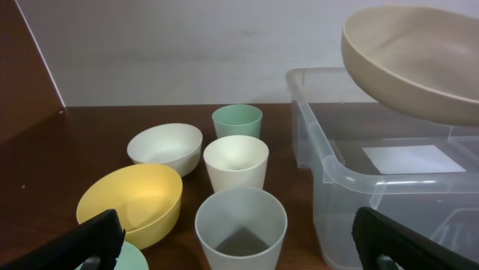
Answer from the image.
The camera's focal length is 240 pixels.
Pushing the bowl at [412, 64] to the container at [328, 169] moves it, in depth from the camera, closer
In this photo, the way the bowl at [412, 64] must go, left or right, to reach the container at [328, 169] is left.
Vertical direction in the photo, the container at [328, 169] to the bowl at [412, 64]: up.
